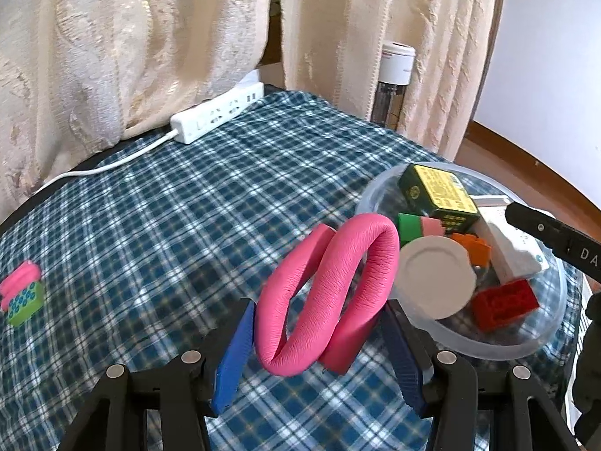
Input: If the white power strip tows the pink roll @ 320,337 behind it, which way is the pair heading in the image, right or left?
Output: left
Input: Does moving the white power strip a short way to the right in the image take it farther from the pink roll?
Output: no
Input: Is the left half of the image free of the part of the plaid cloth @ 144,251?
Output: no
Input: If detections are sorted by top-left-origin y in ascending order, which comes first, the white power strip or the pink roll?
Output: the white power strip
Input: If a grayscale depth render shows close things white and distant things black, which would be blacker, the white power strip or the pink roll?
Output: the white power strip
